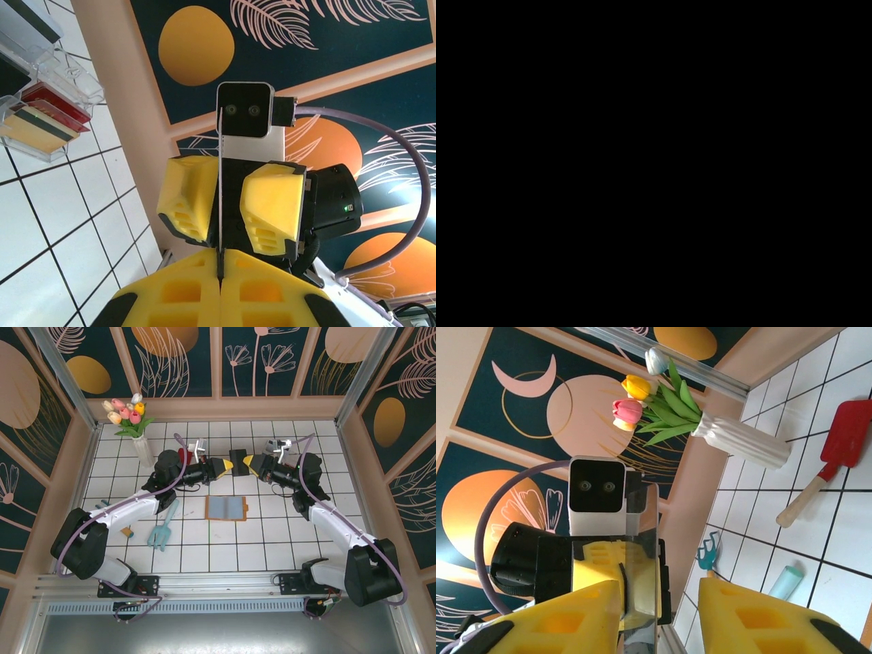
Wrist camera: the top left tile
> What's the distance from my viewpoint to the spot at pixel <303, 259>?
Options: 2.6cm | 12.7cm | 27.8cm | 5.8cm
27.8cm
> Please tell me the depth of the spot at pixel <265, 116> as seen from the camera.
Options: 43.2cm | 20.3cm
20.3cm
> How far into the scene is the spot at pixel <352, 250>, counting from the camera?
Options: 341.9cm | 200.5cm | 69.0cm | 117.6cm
69.0cm
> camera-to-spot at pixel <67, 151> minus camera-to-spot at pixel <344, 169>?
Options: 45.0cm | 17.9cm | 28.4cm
17.9cm
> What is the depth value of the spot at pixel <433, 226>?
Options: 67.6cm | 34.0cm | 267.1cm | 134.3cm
67.6cm
